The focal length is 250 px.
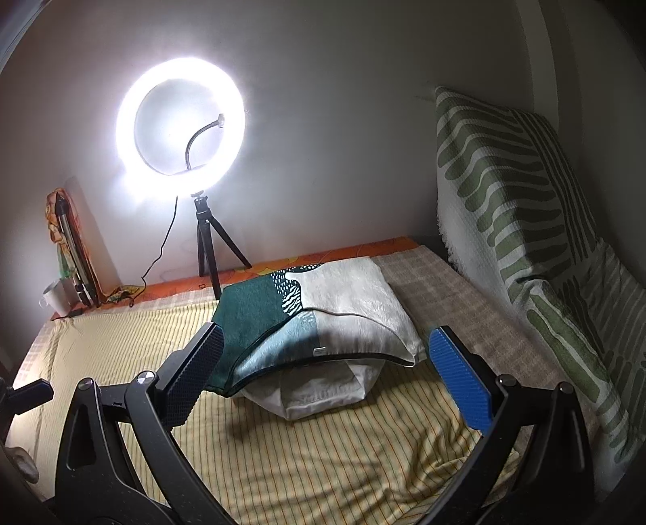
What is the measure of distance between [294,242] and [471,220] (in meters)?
0.42

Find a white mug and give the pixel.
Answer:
(57, 297)

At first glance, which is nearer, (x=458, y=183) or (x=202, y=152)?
(x=202, y=152)

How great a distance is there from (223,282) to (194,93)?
0.42 metres

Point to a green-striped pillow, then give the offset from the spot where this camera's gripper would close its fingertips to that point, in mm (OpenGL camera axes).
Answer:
(517, 202), offset (398, 145, -258)

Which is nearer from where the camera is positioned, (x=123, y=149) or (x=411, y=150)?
(x=123, y=149)

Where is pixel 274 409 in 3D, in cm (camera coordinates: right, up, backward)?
(-5.6, -17.8, -24.2)

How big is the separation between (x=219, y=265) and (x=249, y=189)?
20.0 cm

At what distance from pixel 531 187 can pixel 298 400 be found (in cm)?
63.4

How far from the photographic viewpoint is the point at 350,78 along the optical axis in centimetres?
43.9

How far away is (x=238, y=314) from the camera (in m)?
0.33

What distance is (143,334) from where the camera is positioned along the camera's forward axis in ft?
1.23

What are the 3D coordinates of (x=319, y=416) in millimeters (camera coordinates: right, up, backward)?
(-5, -187, -244)

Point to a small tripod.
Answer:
[204, 214]

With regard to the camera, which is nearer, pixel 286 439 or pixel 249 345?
pixel 286 439

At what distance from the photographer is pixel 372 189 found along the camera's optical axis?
574 mm

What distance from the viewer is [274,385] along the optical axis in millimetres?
259

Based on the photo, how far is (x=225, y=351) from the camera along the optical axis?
0.27m

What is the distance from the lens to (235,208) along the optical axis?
1.711ft

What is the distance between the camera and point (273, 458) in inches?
7.83
